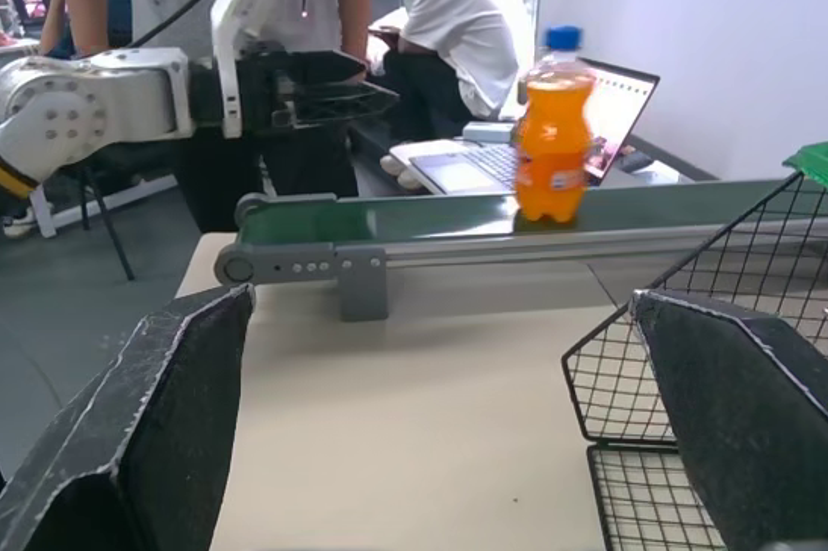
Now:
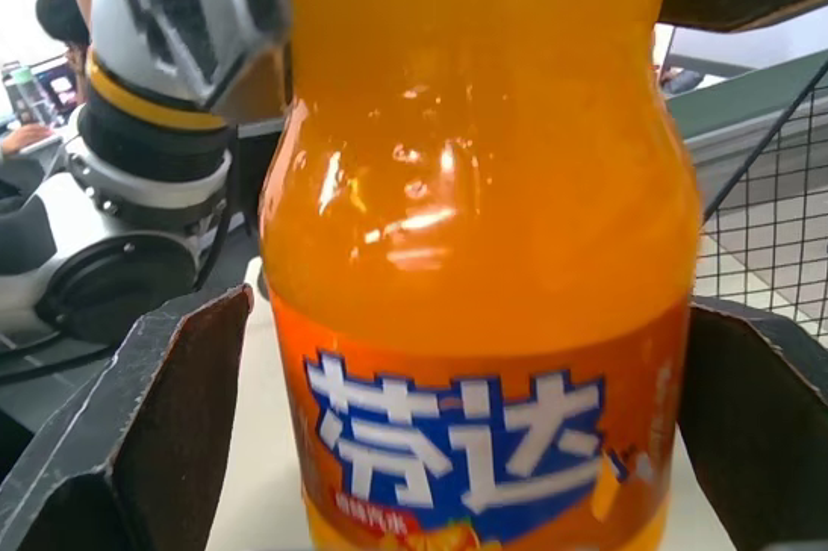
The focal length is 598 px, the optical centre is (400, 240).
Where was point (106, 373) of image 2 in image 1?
on the gripper
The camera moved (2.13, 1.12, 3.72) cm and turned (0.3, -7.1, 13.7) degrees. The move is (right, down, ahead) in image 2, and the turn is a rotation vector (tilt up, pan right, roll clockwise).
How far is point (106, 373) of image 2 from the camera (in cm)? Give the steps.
Same point in image 1: it moves with the camera, so can't triangulate
Depth by eye ≈ 6.6 cm
